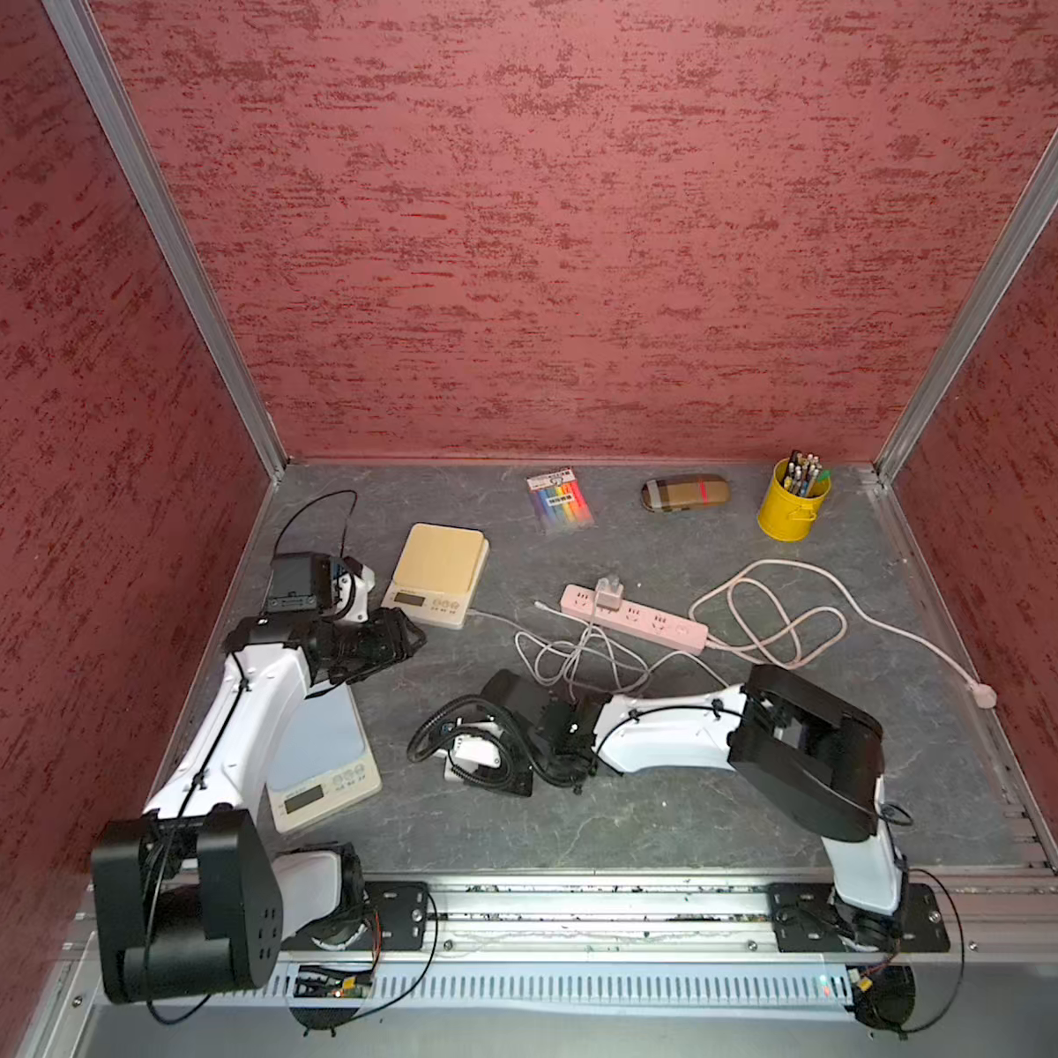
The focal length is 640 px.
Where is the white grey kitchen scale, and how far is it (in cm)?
(341, 771), 84.6 cm
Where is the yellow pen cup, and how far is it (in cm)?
(786, 516), 107.1 cm
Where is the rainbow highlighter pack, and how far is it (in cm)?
(561, 500), 115.1 cm
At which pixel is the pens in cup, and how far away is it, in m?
(802, 473), 0.992 m
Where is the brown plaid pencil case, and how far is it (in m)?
(688, 489), 1.177 m
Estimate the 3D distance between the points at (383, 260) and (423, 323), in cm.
11.7
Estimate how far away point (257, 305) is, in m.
1.01
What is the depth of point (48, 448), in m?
0.71
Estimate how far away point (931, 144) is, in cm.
82.6
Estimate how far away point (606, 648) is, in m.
0.94
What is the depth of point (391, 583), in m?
1.03
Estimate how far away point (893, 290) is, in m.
0.98
